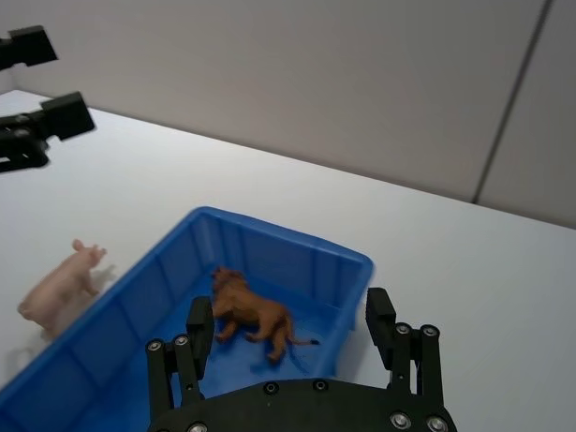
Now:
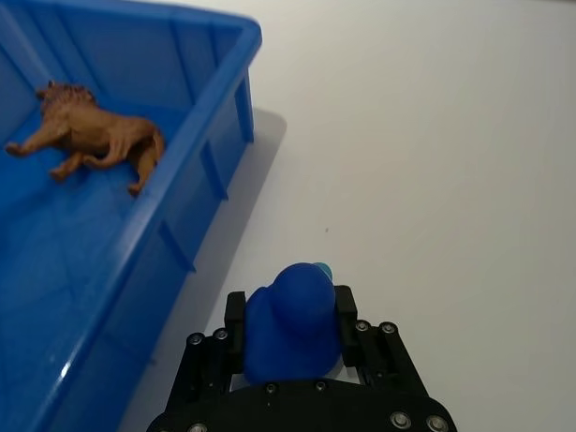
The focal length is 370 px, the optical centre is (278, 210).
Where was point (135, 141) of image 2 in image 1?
[275, 322]
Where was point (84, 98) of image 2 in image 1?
[242, 284]
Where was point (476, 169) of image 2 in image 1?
[529, 379]
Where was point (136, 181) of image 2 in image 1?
[271, 351]
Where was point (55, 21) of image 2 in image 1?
[234, 232]
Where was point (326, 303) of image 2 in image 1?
out of view
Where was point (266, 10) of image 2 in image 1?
[361, 215]
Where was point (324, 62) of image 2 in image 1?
[406, 266]
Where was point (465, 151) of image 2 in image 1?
[519, 361]
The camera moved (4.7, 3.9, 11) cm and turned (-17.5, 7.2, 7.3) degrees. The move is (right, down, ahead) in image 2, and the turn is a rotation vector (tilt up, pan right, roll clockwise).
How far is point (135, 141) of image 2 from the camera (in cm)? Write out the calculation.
Match in image 1: (275, 322)
Lens distortion: small
With the camera's turn undone = (275, 322) rotated by (17.5, -7.2, -7.3) degrees = (236, 209)
Disparity in x = 236 − 135 = 101 px
Pixels from centre = 236 − 278 = -42 px
Depth = (focal length × move right − pixels from centre × move ahead) ÷ disparity = (370 × 4.7 − (-42) × 11) ÷ 101 = (1739 − (-462)) ÷ 101 = 2201 ÷ 101 = 21.8 cm
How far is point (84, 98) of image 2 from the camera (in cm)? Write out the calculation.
Match in image 1: (242, 284)
Lens distortion: small
With the camera's turn undone = (242, 284) rotated by (17.5, -7.2, -7.3) degrees = (198, 177)
Disparity in x = 198 − 84 = 114 px
Pixels from centre = 198 − 278 = -80 px
Depth = (focal length × move right − pixels from centre × move ahead) ÷ disparity = (370 × 4.7 − (-80) × 11) ÷ 114 = (1739 − (-880)) ÷ 114 = 2619 ÷ 114 = 23.0 cm
